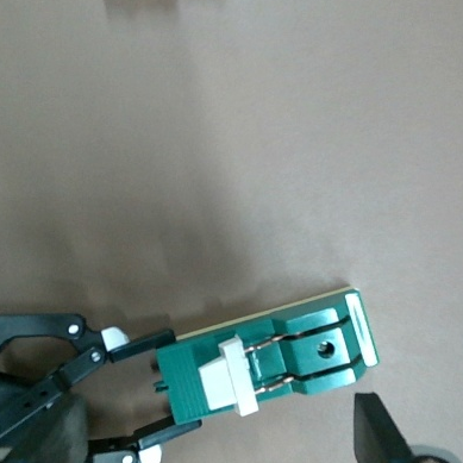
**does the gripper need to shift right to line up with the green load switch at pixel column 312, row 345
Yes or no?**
yes

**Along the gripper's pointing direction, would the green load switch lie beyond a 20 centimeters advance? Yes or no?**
no

